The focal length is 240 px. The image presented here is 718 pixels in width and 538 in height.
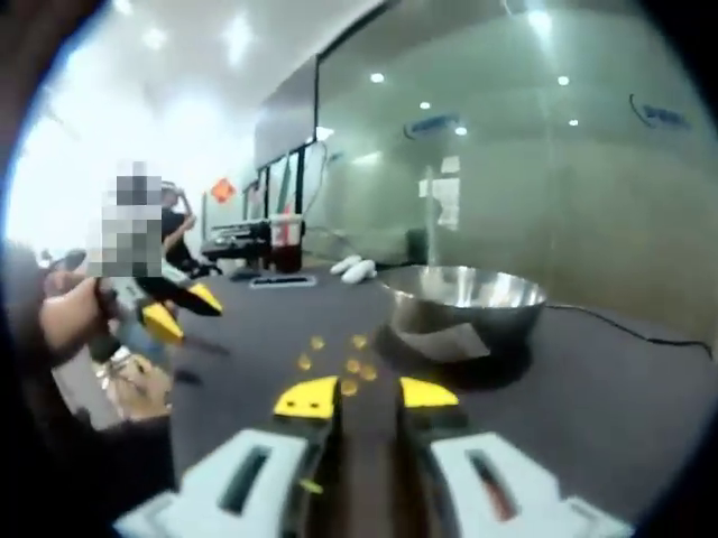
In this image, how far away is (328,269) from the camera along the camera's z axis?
78.1 centimetres

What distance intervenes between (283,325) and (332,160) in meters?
1.125

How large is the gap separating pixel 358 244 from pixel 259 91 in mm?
3207

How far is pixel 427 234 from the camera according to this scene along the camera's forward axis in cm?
79.0

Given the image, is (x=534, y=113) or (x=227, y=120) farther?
(x=227, y=120)

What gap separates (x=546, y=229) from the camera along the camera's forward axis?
0.459m

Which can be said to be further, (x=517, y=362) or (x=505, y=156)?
(x=505, y=156)

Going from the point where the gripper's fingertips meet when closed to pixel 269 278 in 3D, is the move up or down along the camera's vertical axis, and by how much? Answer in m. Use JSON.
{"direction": "up", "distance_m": 0.036}

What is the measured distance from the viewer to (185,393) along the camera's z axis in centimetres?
14.8

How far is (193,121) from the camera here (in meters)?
2.252

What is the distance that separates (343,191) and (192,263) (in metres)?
1.540

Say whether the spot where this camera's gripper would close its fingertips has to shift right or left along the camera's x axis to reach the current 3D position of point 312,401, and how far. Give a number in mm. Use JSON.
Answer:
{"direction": "left", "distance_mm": 33}

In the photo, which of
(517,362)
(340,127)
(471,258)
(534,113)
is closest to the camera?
(517,362)

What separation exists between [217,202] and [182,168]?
0.901 meters

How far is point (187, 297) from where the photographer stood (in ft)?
0.665

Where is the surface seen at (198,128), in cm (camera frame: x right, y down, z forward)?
(-258.7, -217.0, 236.0)

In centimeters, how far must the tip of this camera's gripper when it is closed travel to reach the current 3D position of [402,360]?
13.4

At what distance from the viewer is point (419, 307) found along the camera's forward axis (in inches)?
7.36

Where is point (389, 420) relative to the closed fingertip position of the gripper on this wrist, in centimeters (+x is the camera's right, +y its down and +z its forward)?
(0.5, 6.3, 3.1)

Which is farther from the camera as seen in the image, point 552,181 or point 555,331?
point 552,181

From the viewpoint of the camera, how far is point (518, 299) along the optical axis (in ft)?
0.821

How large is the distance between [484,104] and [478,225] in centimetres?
38.7

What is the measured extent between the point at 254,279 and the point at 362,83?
1076 millimetres

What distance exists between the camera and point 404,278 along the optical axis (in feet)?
1.031

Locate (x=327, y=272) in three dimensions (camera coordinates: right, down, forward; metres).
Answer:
(-0.131, 0.005, 0.731)

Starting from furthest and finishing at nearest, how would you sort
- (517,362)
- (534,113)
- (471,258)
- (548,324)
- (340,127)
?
(340,127) > (471,258) > (534,113) > (548,324) > (517,362)

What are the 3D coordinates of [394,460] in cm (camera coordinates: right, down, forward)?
(1.7, 12.5, 11.9)
